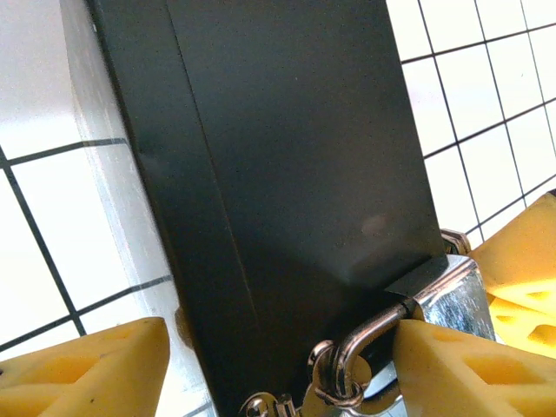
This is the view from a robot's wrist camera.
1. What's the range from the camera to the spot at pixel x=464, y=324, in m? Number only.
0.096
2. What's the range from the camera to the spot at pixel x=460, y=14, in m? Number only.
0.394
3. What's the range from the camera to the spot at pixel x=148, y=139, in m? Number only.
0.074
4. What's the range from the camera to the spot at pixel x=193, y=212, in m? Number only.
0.077
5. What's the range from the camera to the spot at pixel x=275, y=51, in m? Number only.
0.084
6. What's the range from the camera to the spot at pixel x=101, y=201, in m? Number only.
0.223
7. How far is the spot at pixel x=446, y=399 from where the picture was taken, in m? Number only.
0.067
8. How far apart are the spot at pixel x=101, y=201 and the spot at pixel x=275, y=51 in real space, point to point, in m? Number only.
0.183
